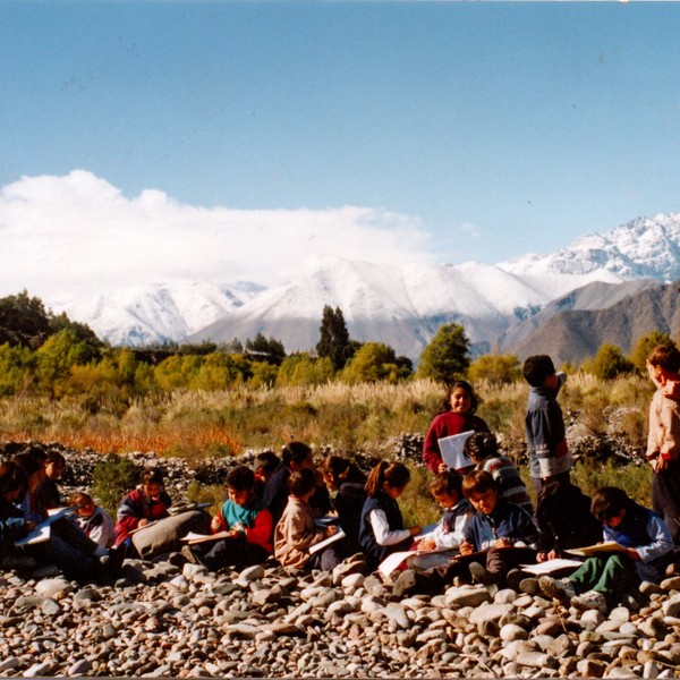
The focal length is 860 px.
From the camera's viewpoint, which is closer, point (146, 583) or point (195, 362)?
point (146, 583)

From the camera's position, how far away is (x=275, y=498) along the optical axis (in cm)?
676

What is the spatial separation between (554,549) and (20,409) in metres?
18.0

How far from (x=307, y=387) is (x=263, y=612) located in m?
17.6

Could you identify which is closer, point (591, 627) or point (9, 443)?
point (591, 627)

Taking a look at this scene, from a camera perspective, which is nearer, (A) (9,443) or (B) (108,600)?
(B) (108,600)

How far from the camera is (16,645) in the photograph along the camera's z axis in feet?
16.3

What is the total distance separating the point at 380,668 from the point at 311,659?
0.39 metres

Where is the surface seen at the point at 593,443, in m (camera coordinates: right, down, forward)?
(3.39, 1.39, 11.44)

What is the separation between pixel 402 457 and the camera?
41.2ft

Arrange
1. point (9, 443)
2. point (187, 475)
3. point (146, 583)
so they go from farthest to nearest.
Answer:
point (9, 443) → point (187, 475) → point (146, 583)

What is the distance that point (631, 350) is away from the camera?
3709 cm

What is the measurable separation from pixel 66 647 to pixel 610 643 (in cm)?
301

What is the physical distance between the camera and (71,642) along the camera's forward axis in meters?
5.00

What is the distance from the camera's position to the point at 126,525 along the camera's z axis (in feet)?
24.2

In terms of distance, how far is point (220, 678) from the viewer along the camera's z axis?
4.18 meters

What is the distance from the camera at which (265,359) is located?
4922cm

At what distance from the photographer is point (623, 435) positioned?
11758 millimetres

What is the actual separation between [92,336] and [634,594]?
49.3 metres

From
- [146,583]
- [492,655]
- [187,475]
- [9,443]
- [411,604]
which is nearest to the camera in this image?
[492,655]

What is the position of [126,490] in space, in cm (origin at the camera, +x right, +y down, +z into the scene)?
(-243, 171, 975)

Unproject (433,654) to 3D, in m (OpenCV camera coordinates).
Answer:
(0.49, 1.65, 4.49)

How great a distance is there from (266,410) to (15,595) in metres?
12.1
